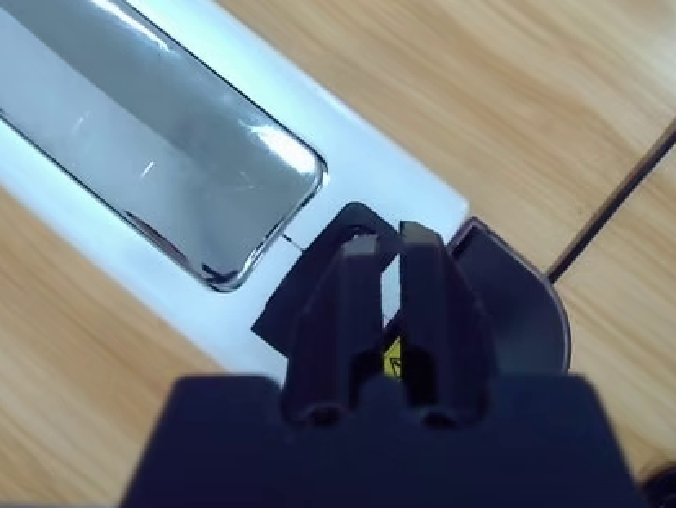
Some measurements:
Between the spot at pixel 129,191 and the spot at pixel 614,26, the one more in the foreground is the spot at pixel 129,191.
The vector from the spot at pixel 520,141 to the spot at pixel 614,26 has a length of 11.6 cm.
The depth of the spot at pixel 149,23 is 15.1 cm.
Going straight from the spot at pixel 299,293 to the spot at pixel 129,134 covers 6.7 cm.
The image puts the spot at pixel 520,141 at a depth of 35.5 cm.
